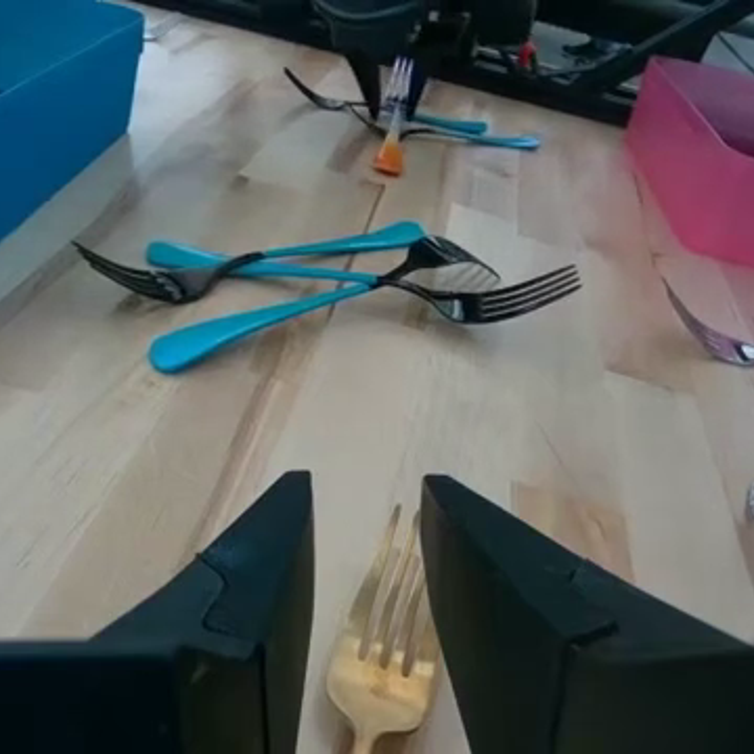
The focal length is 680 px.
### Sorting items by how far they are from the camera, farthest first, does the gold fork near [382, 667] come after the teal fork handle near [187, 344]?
yes

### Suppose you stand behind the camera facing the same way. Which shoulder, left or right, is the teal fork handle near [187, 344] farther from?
right

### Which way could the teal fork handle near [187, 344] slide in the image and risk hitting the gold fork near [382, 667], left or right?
right

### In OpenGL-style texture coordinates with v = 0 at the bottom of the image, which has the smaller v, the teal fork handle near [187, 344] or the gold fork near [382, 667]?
the gold fork

